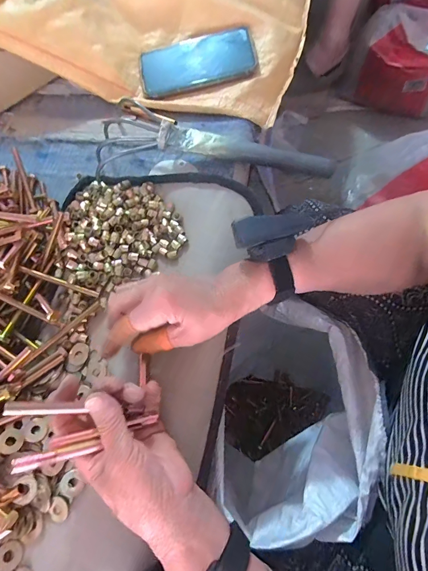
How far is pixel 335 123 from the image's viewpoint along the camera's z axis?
104.6cm

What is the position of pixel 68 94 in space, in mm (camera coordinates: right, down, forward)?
(-228, -299, 513)

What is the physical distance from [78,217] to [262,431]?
56.1cm

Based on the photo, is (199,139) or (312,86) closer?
(199,139)

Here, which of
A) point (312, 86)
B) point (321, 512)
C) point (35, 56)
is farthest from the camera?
point (312, 86)

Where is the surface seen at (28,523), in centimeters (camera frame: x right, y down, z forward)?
(-16.7, 21.4, 29.5)

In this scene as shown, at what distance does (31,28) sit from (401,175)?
69.6 centimetres

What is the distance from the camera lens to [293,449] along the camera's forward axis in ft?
1.609

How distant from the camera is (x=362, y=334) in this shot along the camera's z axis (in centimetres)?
39.7

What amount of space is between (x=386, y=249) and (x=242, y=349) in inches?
18.09

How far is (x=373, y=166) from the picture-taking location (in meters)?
0.757

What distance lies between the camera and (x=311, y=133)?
1.046 m

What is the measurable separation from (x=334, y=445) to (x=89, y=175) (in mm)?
463

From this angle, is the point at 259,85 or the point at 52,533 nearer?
the point at 52,533

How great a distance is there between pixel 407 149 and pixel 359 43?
39.8 cm

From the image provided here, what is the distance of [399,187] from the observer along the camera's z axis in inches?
27.58

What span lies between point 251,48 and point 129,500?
0.541 metres

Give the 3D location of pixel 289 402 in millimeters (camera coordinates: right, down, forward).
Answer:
(166, 254, 715)

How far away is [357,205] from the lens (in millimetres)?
785

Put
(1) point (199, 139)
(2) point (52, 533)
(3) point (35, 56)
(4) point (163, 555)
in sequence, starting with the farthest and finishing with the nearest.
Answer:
(3) point (35, 56) > (1) point (199, 139) > (2) point (52, 533) > (4) point (163, 555)

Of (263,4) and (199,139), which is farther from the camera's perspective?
(263,4)

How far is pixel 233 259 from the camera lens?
0.369 meters

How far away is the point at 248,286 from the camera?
1.010 ft
